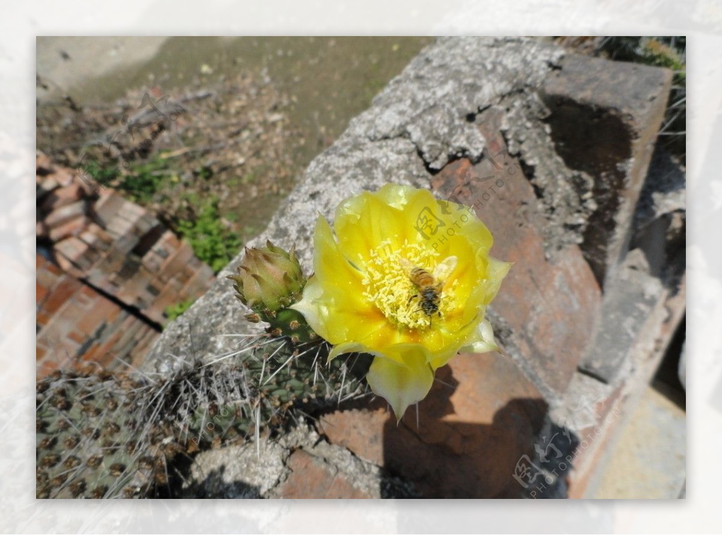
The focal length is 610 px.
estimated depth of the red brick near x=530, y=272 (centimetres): 36.1
